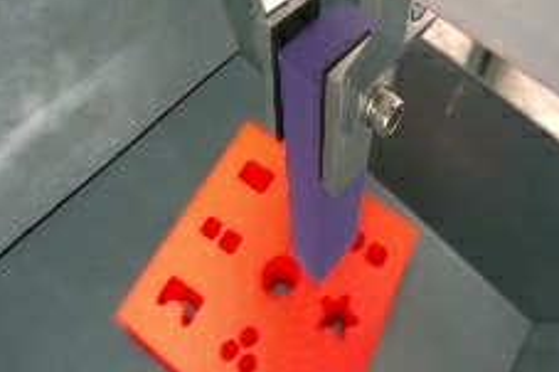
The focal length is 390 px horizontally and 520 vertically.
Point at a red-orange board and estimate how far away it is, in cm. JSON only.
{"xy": [225, 306], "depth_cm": 38.2}
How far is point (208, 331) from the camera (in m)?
0.371
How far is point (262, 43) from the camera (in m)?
0.205
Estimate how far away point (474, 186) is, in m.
0.425
